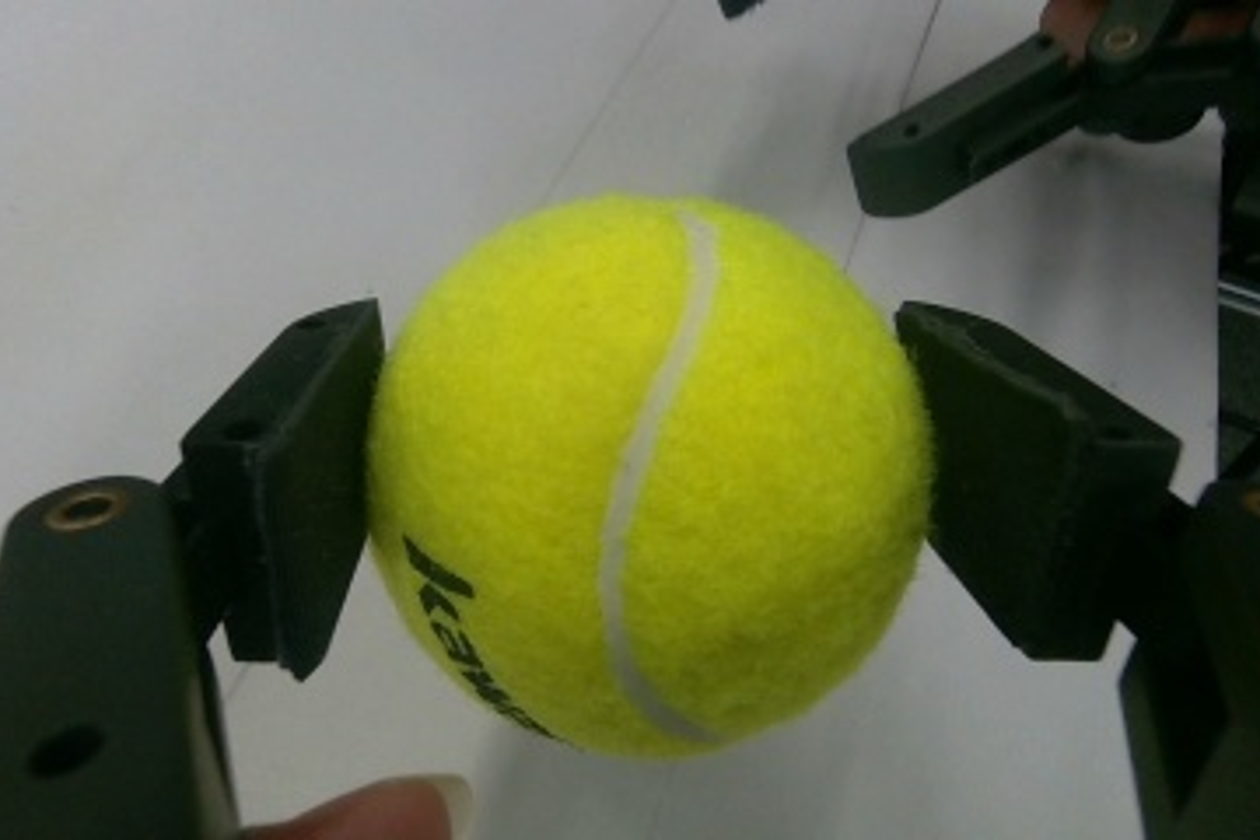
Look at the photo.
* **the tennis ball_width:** 0.064 meters.
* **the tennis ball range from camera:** 0.072 meters.
